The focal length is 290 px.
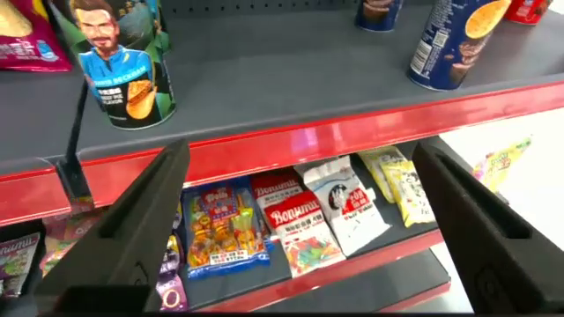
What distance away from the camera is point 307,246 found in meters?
0.614

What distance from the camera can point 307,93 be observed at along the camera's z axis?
0.307 meters

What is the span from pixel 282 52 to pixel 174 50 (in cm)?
14.0

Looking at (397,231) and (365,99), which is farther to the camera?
(397,231)

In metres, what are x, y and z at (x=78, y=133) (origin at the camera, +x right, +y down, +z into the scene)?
(-0.191, -0.030, 0.260)

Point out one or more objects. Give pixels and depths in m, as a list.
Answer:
- green can [123,61]: 0.205 m

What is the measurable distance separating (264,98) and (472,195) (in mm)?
230

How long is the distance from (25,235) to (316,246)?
622 millimetres

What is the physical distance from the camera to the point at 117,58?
202 millimetres

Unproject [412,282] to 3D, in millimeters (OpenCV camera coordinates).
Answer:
(464, 422, 1025)

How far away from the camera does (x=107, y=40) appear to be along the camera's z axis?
0.631 ft

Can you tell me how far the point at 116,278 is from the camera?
68 mm

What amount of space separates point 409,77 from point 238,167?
0.237 metres

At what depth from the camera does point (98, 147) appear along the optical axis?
23.4cm

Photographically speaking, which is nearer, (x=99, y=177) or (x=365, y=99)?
(x=99, y=177)

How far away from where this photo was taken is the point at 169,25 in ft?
1.381

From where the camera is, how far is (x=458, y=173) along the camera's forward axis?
0.105 meters

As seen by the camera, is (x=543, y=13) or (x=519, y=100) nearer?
(x=519, y=100)
